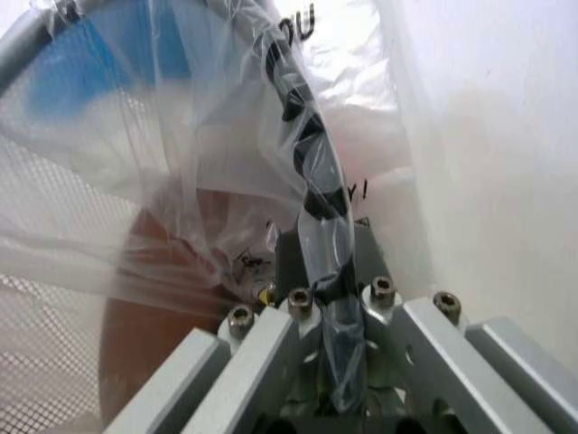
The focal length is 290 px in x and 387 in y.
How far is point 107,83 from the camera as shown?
157 mm

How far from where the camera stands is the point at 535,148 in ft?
1.006

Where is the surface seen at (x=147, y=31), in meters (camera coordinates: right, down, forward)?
(-0.067, -0.068, 0.140)

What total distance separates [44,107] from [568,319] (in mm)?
509

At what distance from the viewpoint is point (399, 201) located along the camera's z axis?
13.06 inches

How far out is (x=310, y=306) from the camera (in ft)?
0.290

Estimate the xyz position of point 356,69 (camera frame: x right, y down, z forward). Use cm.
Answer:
(7.4, -11.8, 30.9)

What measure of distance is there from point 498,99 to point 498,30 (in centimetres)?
5.0

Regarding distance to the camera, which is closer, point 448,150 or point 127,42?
point 127,42

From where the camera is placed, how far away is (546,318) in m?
0.342

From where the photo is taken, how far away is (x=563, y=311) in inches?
13.24

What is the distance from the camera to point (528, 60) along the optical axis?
11.47 inches

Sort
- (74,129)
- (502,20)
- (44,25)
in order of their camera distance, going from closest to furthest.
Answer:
(44,25) < (74,129) < (502,20)

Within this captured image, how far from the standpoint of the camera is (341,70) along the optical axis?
312 millimetres

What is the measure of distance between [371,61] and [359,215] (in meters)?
0.125

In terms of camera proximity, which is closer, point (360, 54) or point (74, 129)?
point (74, 129)

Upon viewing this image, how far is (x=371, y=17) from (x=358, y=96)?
0.059 m

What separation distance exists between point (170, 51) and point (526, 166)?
14.10 inches

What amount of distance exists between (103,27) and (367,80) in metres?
0.246

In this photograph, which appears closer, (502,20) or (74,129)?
(74,129)

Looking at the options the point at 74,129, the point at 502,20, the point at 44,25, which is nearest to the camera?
the point at 44,25

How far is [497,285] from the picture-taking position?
0.345 m

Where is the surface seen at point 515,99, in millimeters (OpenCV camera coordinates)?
(238, -93, 301)
